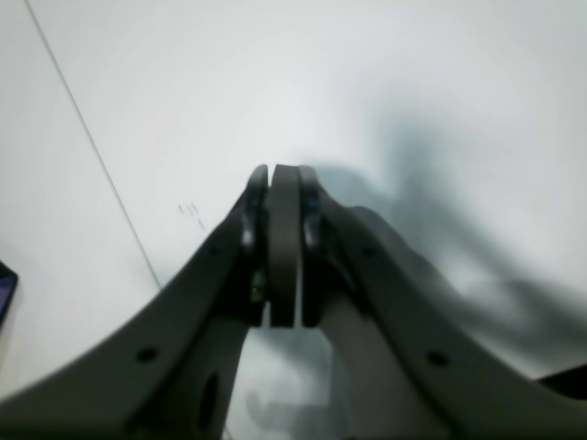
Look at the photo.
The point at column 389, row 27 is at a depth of 6 in.
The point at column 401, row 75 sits 6 in from the camera.
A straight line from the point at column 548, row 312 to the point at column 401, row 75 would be 4 in long.
